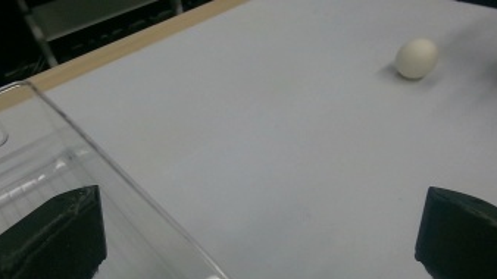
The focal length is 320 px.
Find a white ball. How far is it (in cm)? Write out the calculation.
Pixel: (416, 55)
Edges: (403, 45), (429, 71)
Span in pixels = sqrt((429 - 403)**2 + (71 - 45)**2) = 37 px
Real span ~ 3.8 cm
Distance from the camera = focal length * real span / span in pixels = 320 * 3.8 / 37 = 32.9 cm
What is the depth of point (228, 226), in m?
0.246
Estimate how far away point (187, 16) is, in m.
0.546
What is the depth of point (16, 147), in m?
0.325
